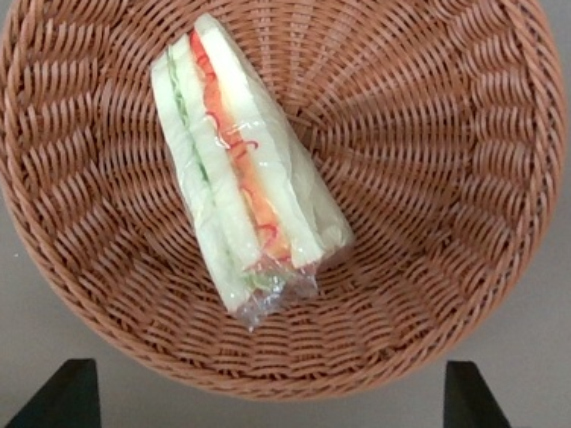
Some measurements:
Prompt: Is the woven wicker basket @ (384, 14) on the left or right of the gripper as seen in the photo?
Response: Right.

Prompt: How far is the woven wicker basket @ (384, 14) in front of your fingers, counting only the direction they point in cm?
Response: Roughly 17.8 centimeters.

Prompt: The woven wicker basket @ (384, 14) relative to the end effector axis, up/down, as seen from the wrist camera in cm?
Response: Up 11.5 centimeters.

